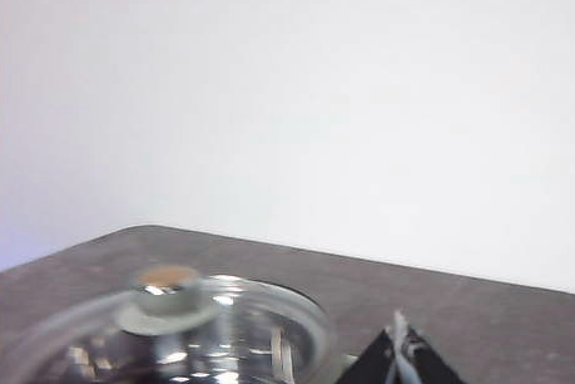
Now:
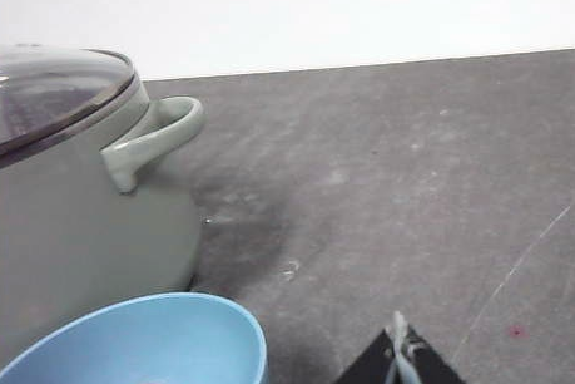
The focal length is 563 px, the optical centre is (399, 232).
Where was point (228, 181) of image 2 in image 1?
out of view
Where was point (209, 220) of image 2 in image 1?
out of view
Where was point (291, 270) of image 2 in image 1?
out of view
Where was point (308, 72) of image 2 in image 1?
[438, 274]
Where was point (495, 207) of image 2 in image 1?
out of view
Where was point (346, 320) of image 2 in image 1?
out of view
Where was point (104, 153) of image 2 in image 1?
out of view
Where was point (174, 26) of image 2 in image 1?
[338, 215]
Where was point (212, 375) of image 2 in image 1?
out of view
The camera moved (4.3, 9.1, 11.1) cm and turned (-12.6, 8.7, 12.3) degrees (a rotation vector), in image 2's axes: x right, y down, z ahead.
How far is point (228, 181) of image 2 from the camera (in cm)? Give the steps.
Same point in image 1: out of view, so can't triangulate
Depth ~ 51.5 cm
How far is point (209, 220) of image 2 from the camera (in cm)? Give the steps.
Same point in image 1: out of view, so can't triangulate
Depth ~ 45.8 cm
